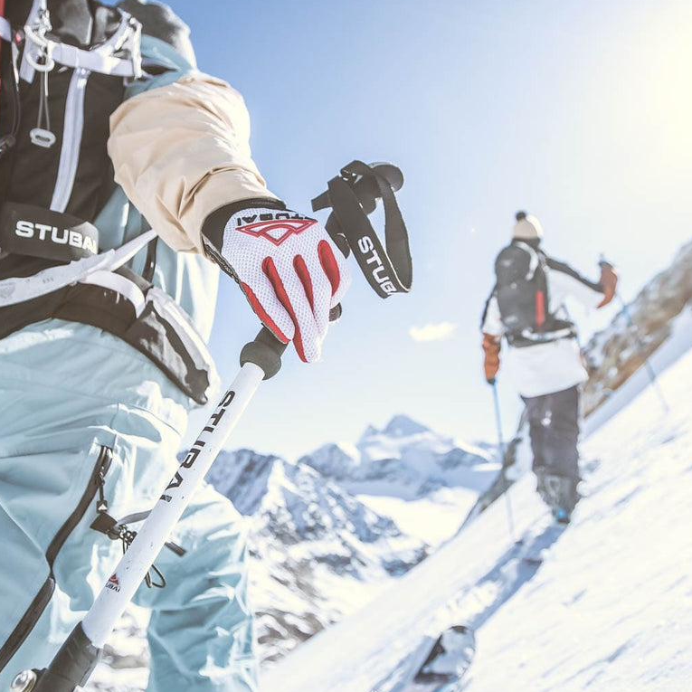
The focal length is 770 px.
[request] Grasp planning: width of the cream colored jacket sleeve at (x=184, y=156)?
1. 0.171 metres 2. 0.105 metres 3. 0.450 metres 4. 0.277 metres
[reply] 1. 0.171 metres
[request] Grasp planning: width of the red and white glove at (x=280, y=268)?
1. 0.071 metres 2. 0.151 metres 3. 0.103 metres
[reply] 3. 0.103 metres
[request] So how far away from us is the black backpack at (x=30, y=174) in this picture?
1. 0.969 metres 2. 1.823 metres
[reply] 1. 0.969 metres
